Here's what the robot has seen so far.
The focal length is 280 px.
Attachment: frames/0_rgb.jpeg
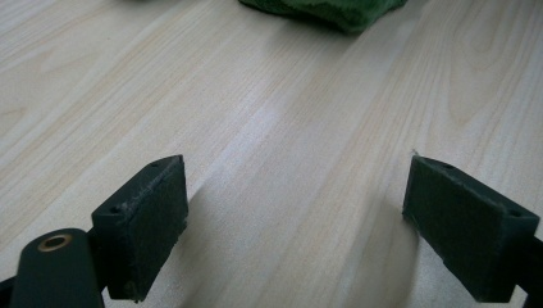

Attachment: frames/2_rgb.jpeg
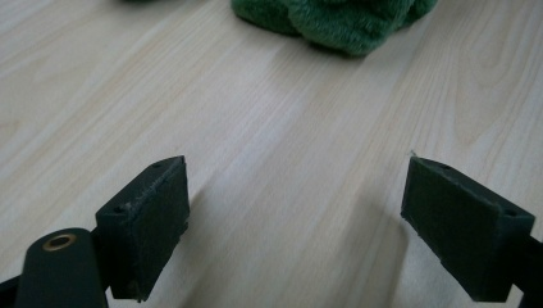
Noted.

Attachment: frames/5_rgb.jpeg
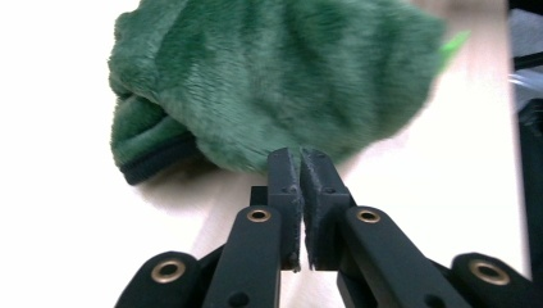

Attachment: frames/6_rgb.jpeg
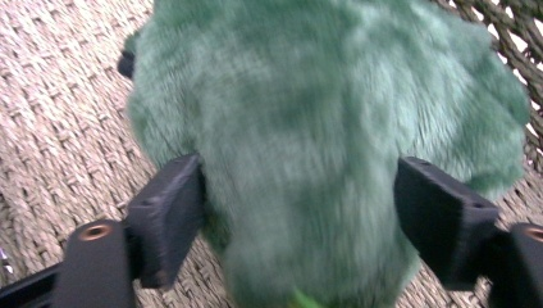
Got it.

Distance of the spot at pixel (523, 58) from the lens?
About 13.2 centimeters
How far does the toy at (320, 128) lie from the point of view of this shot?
About 8.8 centimeters
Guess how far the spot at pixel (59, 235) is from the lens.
About 14.0 centimeters
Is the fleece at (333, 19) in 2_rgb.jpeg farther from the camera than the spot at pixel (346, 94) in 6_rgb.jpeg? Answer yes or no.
Yes
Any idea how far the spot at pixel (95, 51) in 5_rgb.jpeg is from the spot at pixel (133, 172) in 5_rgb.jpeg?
About 10.1 centimeters
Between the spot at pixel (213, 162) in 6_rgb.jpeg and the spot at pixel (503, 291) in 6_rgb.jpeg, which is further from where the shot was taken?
The spot at pixel (213, 162) in 6_rgb.jpeg
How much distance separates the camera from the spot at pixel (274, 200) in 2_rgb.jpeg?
About 10.8 centimeters
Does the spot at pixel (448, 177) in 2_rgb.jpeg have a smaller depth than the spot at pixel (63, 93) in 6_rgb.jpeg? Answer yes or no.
Yes
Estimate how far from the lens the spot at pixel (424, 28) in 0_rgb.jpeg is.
About 15.1 centimeters
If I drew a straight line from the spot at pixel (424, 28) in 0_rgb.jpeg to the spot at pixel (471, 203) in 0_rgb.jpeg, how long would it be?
About 12.5 centimeters
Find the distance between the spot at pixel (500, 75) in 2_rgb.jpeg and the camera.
About 13.8 centimeters
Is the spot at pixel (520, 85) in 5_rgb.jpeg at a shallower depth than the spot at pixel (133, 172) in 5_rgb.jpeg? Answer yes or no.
No
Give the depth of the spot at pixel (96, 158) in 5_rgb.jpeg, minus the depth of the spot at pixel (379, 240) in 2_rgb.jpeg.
4.1 centimeters
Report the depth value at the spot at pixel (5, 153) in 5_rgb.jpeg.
About 14.0 centimeters
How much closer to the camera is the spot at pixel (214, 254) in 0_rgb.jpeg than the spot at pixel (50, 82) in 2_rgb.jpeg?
3.4 centimeters
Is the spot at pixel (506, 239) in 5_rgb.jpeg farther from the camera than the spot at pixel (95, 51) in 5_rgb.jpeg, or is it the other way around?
The spot at pixel (95, 51) in 5_rgb.jpeg
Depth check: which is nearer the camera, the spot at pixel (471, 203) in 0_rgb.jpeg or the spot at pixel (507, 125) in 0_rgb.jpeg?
The spot at pixel (471, 203) in 0_rgb.jpeg
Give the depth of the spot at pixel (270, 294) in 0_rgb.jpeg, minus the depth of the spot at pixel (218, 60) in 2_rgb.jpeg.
-4.7 centimeters
